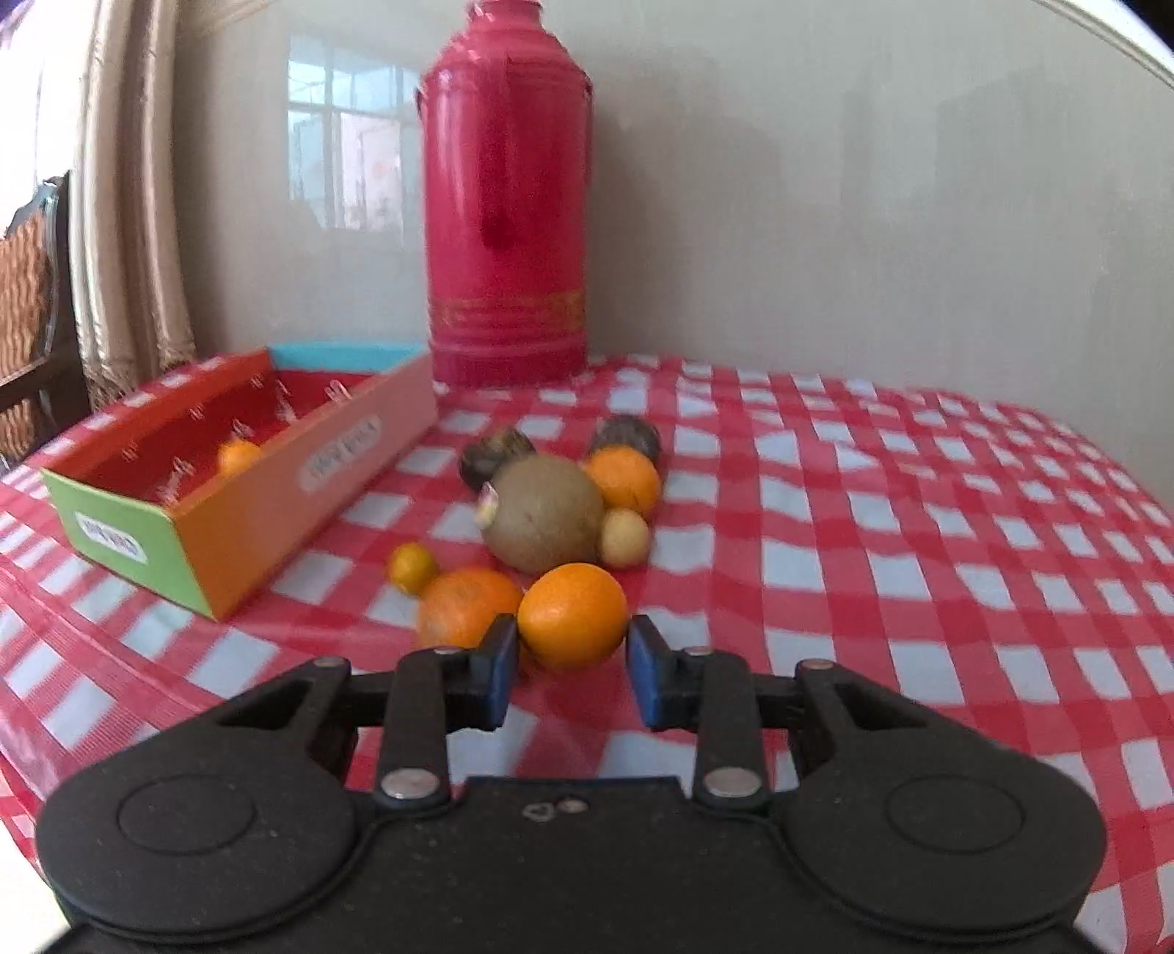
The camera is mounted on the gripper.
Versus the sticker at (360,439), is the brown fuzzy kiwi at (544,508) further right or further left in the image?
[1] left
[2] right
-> [2] right
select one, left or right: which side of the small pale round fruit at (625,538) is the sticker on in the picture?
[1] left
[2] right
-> [1] left
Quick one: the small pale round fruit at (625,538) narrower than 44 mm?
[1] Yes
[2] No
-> [1] Yes
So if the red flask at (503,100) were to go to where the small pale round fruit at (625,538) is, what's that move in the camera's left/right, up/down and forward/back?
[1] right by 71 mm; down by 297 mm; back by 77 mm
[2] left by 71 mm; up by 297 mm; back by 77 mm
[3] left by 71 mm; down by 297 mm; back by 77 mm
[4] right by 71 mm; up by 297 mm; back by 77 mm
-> [1] right by 71 mm; down by 297 mm; back by 77 mm
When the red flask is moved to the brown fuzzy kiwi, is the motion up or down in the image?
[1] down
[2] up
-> [1] down
